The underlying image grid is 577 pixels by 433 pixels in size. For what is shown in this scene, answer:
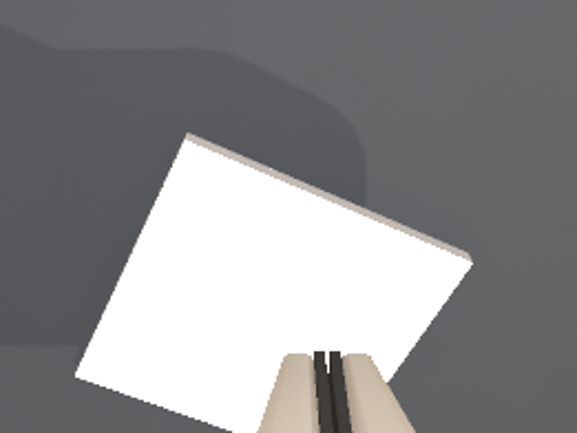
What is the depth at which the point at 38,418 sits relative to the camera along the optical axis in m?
0.16

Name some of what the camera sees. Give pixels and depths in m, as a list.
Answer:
- tile [259, 288]: 0.142 m

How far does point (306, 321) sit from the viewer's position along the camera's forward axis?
0.481 ft

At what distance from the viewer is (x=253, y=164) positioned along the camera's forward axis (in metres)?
0.13

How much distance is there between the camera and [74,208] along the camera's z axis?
0.446 feet

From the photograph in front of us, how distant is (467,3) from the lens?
0.385 feet

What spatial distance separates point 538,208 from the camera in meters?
0.14

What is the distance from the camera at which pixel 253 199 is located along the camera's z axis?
0.432 feet
